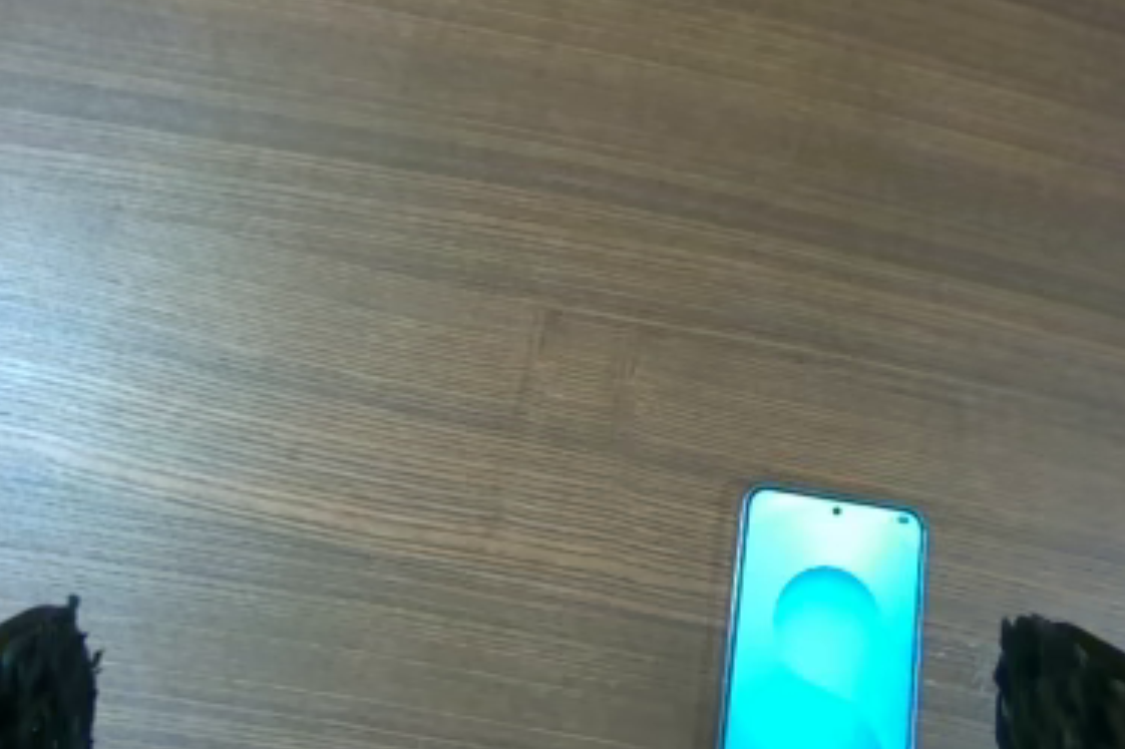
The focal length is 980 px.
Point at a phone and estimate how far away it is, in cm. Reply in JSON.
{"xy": [825, 609], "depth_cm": 35.5}
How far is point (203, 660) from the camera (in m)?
0.332
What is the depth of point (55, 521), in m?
0.337
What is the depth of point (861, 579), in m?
0.358
